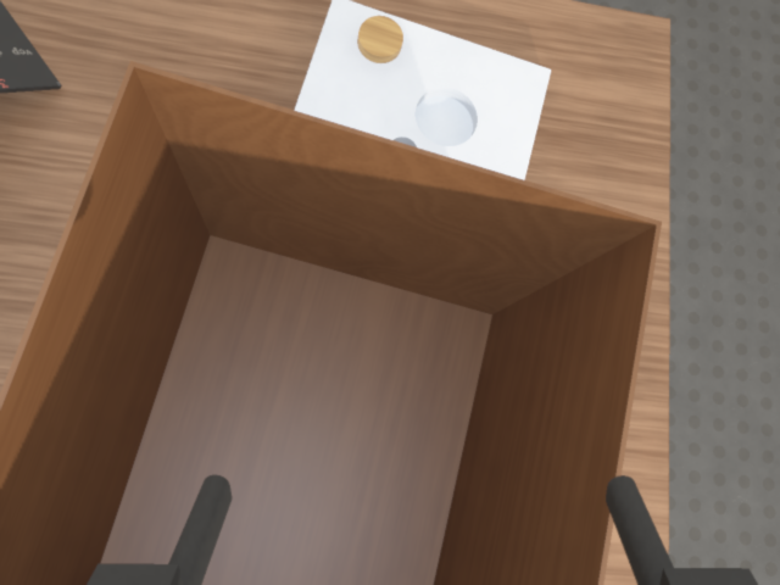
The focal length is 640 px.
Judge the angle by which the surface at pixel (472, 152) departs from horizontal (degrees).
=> 0
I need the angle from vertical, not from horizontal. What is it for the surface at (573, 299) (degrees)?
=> 0
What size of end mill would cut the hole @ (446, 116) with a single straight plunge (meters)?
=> 0.04
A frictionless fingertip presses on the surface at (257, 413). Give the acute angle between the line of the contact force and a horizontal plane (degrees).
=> 90
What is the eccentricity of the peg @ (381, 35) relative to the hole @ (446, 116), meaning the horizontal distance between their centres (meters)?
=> 0.06
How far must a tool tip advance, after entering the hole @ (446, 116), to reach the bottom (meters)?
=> 0.01
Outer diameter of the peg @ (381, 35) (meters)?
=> 0.03
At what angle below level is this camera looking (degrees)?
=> 76
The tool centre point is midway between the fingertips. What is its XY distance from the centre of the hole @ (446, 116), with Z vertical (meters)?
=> 0.22
